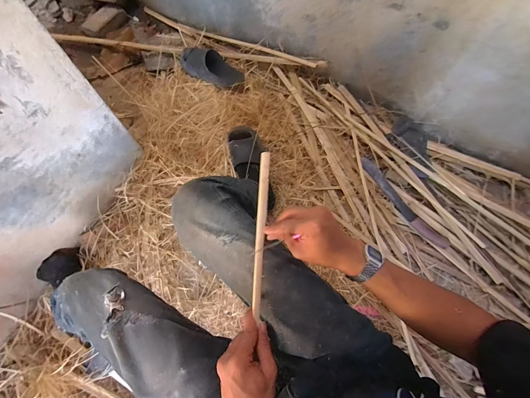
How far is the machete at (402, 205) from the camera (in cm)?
92.0
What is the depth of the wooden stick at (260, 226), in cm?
43.5
